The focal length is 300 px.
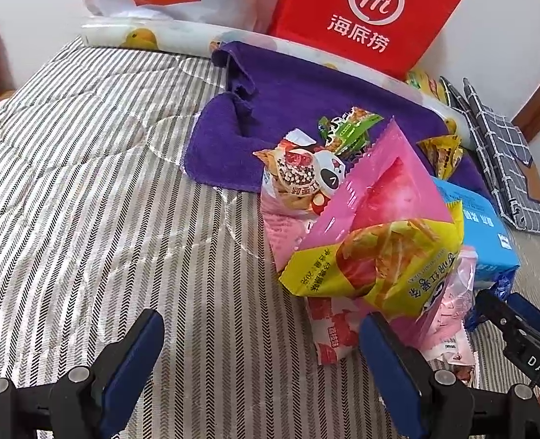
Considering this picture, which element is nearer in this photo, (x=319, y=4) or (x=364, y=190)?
(x=364, y=190)

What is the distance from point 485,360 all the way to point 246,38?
0.44 metres

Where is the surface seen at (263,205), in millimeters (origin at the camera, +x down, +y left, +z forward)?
(-9, 4, 195)

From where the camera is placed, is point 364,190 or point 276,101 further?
point 276,101

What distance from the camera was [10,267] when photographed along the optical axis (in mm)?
132

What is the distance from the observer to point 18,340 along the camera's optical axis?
111mm

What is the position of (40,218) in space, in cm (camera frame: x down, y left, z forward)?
(-0.3, 15.3, 15.9)

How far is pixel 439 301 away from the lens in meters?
0.14

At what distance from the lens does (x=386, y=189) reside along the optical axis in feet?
0.46

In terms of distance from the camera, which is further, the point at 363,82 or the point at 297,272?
the point at 363,82

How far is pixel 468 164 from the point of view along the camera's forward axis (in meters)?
0.35

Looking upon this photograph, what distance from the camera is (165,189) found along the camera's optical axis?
20.6 centimetres

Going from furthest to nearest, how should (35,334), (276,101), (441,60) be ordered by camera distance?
(441,60) > (276,101) > (35,334)

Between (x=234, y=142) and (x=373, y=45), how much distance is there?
336 mm

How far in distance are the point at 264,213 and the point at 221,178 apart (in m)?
0.04

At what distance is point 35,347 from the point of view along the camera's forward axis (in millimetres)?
114

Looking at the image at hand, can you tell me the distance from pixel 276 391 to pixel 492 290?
8.00 inches

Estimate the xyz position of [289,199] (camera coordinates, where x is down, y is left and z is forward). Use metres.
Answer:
(-0.011, -0.011, 0.168)

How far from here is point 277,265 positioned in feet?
0.64

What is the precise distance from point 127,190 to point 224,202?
7.1 centimetres

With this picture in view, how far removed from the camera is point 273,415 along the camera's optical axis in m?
0.14

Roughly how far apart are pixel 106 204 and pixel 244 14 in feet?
1.07

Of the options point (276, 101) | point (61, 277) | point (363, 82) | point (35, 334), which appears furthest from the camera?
point (363, 82)
